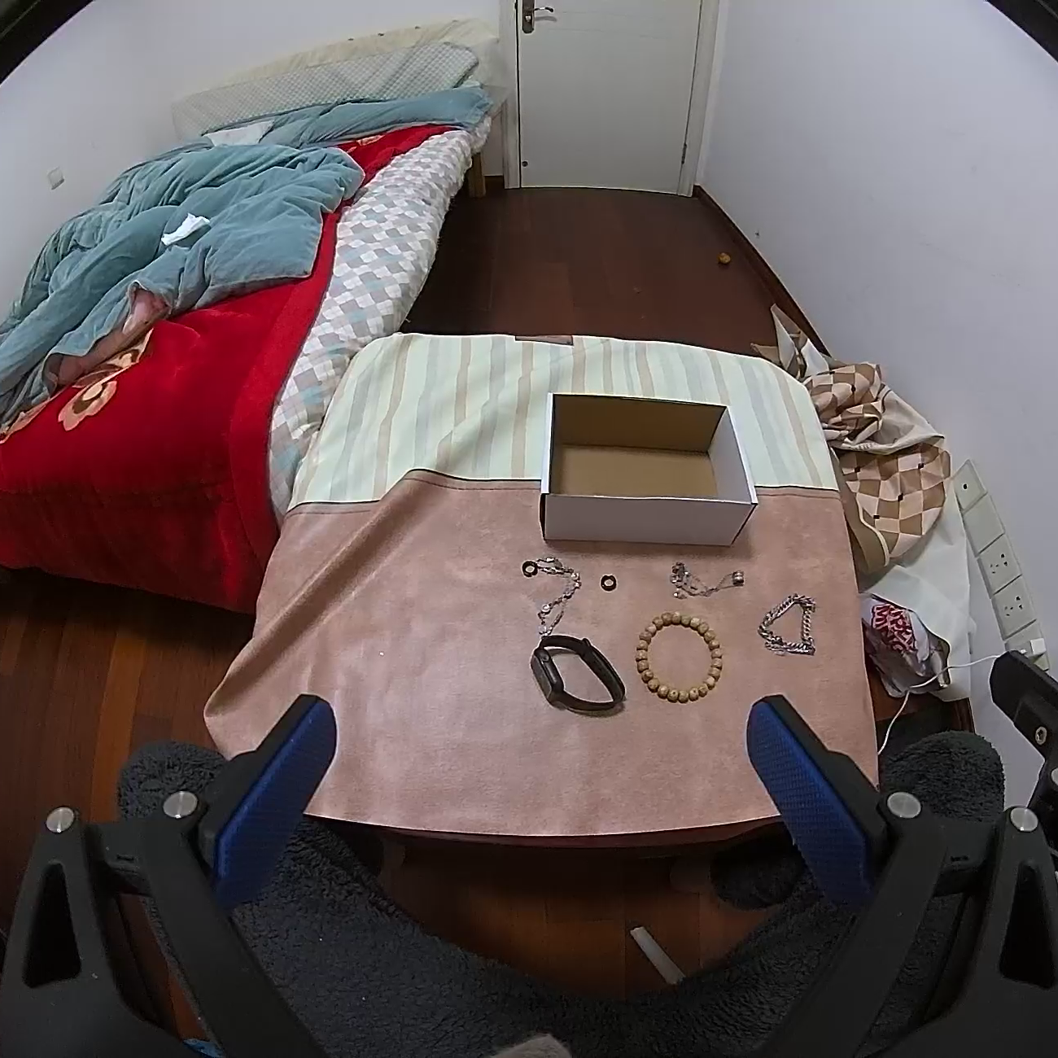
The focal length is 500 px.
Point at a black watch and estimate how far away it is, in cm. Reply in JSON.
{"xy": [542, 662], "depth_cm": 37.5}
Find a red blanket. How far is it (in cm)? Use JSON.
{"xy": [135, 479], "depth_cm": 47.4}
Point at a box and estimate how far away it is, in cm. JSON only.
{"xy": [632, 468], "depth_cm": 48.9}
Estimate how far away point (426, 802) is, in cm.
33.4
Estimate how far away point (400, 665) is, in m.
0.388
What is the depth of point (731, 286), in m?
1.484
